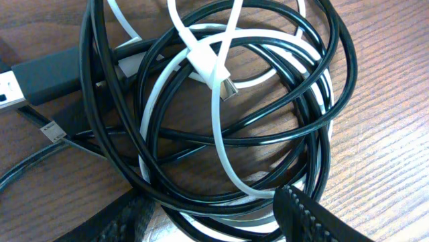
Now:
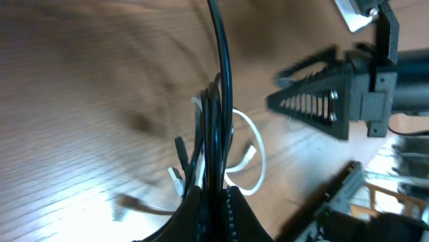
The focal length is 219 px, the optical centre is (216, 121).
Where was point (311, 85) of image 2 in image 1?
moved
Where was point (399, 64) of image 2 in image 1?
moved
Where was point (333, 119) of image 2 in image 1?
moved
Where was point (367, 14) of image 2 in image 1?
moved
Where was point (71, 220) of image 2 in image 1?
out of view
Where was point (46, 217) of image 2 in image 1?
out of view
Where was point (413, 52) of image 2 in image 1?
moved
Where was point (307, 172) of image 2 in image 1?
out of view
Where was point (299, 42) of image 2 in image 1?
out of view
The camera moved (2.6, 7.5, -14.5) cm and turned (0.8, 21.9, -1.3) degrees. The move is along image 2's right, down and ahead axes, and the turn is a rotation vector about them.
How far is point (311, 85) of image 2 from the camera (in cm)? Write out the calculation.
Match in image 1: it moved, so can't triangulate
Estimated depth ~ 17.8 cm
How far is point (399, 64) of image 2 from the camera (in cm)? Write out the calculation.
Match in image 1: it moved, so can't triangulate
Estimated depth ~ 18.0 cm
